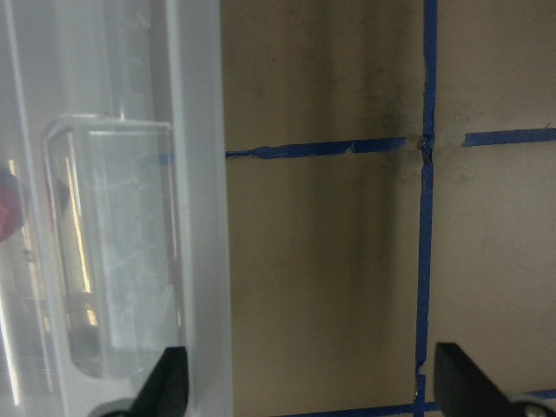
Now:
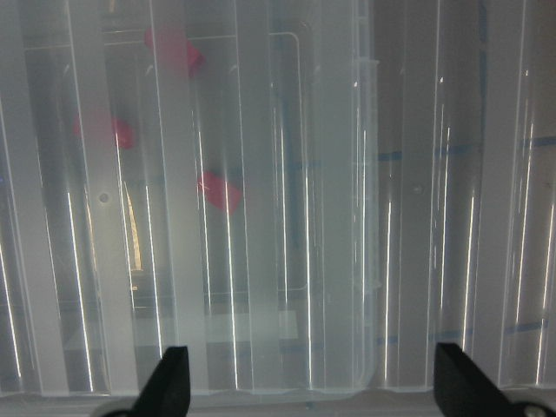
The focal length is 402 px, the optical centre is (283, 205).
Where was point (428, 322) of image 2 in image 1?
out of view
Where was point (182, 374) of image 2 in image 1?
on the gripper
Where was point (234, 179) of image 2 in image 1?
out of view
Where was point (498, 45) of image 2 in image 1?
out of view
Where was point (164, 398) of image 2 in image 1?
on the gripper
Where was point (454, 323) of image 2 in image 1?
out of view
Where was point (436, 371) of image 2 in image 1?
on the gripper
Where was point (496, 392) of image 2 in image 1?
on the gripper
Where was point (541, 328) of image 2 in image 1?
out of view
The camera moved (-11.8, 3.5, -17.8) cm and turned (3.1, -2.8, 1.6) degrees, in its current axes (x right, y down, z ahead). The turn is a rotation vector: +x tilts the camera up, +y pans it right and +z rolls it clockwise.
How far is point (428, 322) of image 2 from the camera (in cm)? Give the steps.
In image 1: out of view, so can't triangulate
Depth by eye ≈ 33.7 cm
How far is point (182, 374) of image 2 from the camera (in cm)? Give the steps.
In image 1: it moves with the camera, so can't triangulate
Depth by eye ≈ 13.5 cm
